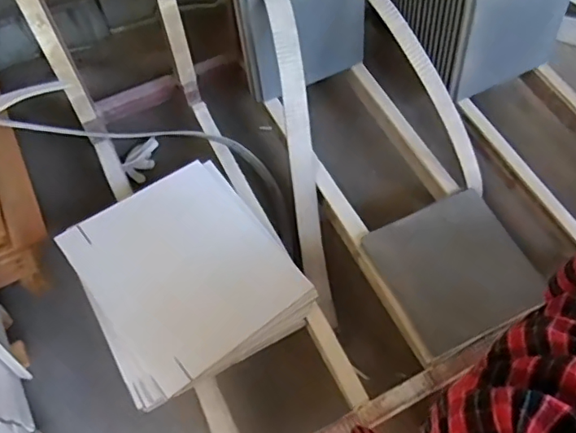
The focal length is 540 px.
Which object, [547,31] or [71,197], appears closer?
[71,197]

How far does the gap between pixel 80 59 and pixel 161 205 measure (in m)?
0.87

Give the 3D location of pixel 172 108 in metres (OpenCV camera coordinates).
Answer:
(-0.308, -0.286, 1.434)

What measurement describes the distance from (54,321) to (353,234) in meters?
0.74

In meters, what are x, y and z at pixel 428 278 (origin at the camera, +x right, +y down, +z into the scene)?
(0.305, 0.135, 1.172)

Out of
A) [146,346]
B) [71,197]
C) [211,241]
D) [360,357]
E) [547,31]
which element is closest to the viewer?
[146,346]

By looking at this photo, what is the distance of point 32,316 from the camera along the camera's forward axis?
1.31m

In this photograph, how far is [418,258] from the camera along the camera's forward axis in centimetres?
118.5

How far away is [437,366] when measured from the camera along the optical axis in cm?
109.4

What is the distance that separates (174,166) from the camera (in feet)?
5.17

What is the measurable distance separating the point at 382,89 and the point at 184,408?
37.50 inches

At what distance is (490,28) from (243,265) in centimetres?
107.1

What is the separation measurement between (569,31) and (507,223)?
790 mm

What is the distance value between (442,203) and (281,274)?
405 mm

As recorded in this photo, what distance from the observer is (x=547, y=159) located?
1.57 meters

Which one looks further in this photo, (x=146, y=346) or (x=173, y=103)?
(x=173, y=103)

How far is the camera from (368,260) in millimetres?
1205

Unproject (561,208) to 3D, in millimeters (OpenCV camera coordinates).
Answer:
(631, -18, 1245)

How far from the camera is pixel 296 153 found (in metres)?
1.30

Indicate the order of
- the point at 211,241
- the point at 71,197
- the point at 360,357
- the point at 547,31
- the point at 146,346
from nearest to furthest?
the point at 146,346
the point at 211,241
the point at 360,357
the point at 71,197
the point at 547,31

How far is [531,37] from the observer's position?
1669mm

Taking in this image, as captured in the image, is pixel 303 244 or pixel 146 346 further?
pixel 303 244

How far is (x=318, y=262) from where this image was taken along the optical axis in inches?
52.13
